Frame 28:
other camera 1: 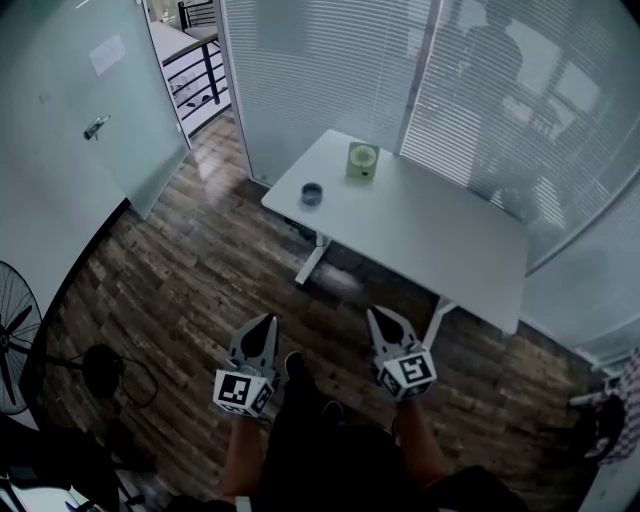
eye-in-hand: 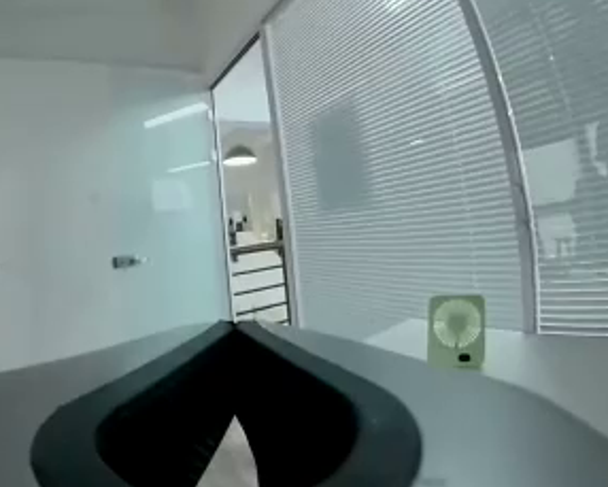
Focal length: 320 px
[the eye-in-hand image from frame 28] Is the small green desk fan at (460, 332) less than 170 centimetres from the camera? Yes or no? yes
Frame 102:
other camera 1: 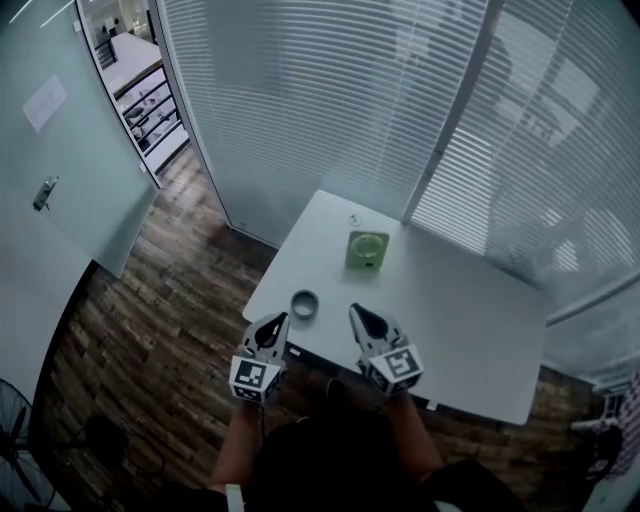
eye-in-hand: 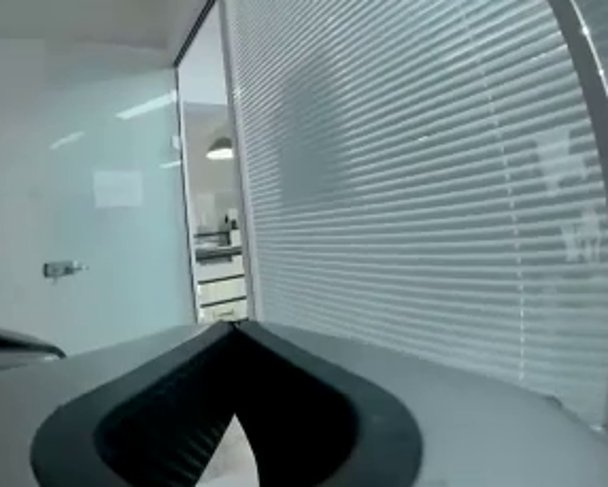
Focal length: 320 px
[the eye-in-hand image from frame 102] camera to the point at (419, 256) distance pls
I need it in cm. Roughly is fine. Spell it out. sixty-two centimetres
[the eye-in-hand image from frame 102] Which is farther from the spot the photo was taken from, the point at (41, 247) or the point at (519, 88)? the point at (41, 247)
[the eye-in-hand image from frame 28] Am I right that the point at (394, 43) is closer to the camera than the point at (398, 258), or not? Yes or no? yes
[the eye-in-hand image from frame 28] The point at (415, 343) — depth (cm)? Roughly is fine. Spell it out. eighty-nine centimetres
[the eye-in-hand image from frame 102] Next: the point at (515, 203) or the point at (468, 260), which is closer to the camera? the point at (515, 203)
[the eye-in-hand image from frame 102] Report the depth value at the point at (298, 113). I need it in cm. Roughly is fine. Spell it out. eighty centimetres
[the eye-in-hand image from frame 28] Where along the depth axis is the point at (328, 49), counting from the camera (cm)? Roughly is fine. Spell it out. one hundred nine centimetres
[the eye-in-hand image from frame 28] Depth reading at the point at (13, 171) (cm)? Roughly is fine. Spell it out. one hundred thirty-three centimetres
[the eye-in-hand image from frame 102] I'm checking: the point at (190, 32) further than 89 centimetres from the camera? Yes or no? yes
